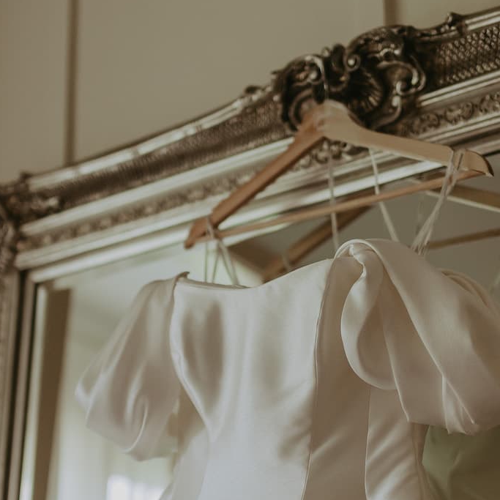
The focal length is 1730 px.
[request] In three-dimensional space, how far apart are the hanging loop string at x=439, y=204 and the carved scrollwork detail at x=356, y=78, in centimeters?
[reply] approx. 33 cm
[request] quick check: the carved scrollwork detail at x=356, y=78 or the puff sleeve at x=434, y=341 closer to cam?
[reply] the puff sleeve
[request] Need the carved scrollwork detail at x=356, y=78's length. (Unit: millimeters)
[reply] approx. 240 mm
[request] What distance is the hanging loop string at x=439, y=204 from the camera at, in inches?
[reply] approx. 99 in
